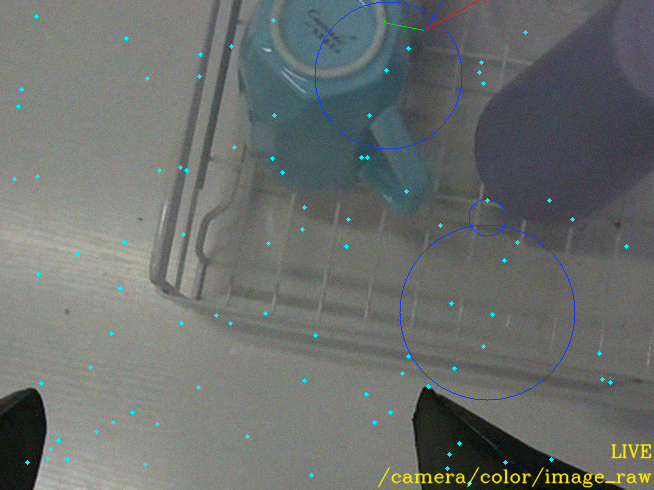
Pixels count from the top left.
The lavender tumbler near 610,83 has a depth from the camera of 249mm.
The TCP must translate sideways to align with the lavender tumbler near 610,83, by 144mm to the right.
